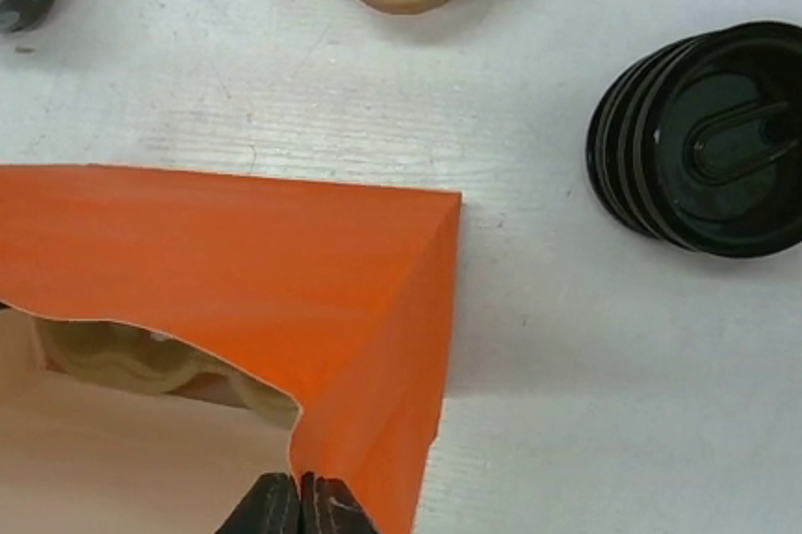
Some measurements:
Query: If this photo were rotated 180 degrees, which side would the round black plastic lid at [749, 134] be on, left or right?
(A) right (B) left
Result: (B)
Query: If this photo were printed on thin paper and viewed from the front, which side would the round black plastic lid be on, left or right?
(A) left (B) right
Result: (B)
